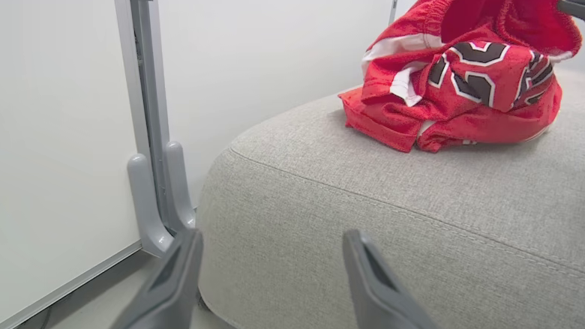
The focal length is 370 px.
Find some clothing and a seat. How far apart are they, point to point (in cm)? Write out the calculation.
Clothing: pixel (465, 69), depth ~ 31.0 cm
Seat: pixel (479, 218), depth ~ 28.6 cm
Gap in the image plane ~ 12.7 cm
Depth gap = 31.0 - 28.6 = 2.4 cm
Distance = sqrt(gap in the image plane**2 + depth gap**2) = sqrt(12.7**2 + 2.4**2) = 12.9 cm
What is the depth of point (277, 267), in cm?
38.0
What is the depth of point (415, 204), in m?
0.307
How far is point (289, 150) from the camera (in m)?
0.387
